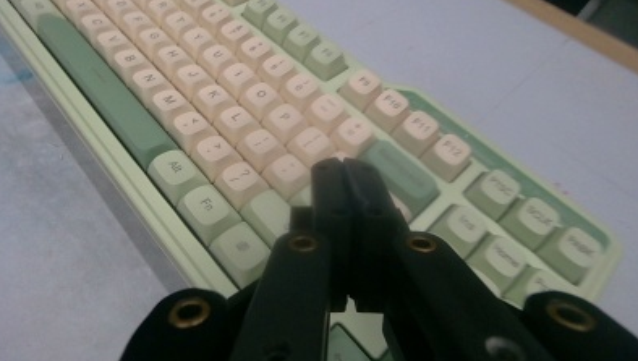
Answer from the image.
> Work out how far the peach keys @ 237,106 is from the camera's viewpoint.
6.9 inches
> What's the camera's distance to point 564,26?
14.0 inches
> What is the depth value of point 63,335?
5.2 inches
